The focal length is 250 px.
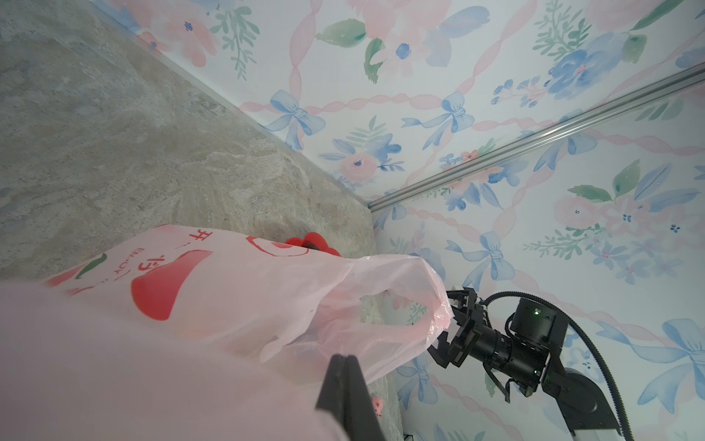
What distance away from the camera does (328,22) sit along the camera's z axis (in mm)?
425

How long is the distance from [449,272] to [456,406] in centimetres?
35.5

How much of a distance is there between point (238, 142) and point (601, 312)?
908 millimetres

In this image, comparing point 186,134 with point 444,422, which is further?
point 444,422

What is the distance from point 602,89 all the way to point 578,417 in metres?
0.72

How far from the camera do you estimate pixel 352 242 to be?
77.9 centimetres

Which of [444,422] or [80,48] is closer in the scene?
[80,48]

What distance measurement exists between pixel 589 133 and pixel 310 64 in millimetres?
790

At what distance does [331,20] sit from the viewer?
16.66 inches

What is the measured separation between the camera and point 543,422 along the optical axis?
0.60 m

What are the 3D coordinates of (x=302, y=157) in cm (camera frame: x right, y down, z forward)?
(-12.5, -18.2, 69.7)

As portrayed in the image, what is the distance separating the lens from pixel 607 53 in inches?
21.37

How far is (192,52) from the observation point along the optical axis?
1.425ft

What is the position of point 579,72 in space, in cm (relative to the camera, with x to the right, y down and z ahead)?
(54.7, -33.9, 57.8)

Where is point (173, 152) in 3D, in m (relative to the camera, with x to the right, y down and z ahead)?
(-0.268, -0.108, 0.382)

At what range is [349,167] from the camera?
0.78 meters

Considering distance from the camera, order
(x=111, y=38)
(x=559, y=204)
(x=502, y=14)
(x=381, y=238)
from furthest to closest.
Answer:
1. (x=381, y=238)
2. (x=559, y=204)
3. (x=502, y=14)
4. (x=111, y=38)

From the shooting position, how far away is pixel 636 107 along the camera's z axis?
25.61 inches

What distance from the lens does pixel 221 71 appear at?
0.47 m

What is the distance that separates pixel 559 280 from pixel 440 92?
1.819 ft

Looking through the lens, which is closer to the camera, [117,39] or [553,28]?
[117,39]

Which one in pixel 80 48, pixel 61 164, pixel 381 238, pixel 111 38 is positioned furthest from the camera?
pixel 381 238

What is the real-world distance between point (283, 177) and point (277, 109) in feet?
0.47
